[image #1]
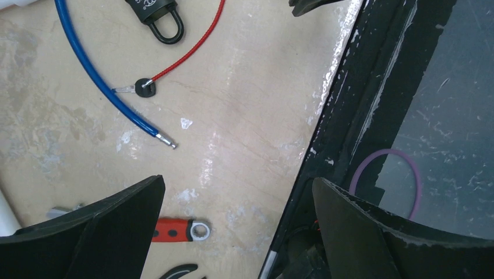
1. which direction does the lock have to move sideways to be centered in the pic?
right
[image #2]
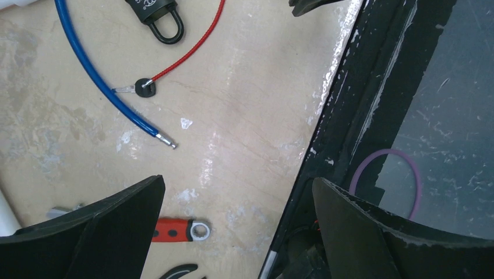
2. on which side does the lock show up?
left
